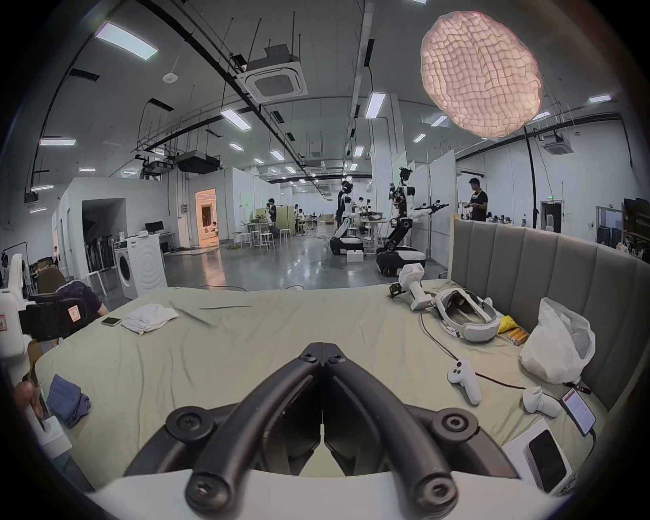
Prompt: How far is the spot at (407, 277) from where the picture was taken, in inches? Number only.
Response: 30.0

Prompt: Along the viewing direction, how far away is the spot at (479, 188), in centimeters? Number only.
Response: 297.0

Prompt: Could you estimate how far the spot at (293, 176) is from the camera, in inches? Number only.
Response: 265.7

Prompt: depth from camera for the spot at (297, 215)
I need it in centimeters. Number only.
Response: 661.8

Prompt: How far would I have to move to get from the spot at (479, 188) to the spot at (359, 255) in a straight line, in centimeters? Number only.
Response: 297.3

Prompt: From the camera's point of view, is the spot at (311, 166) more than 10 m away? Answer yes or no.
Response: no

